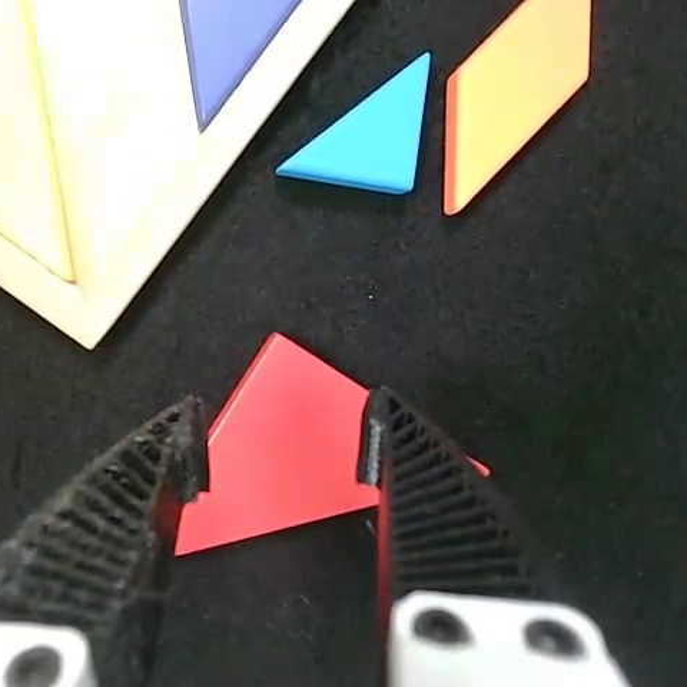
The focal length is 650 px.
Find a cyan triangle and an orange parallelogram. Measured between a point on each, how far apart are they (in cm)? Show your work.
Cyan triangle: at (369, 136), depth ≈ 16.0 cm
Orange parallelogram: at (517, 93), depth ≈ 16.4 cm
Difference in the image plane ≈ 3.9 cm
Depth difference = 16.4 − 16.0 = 0.4 cm
Total distance = √(difference in the image plane² + depth difference²) = √(3.9² + 0.4²) = 3.9 cm
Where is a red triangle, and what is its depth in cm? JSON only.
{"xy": [288, 445], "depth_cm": 16.5}
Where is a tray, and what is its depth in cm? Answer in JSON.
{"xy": [116, 274], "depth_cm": 16.2}
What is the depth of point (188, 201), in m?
0.162
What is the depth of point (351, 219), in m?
0.169
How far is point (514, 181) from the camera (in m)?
0.173
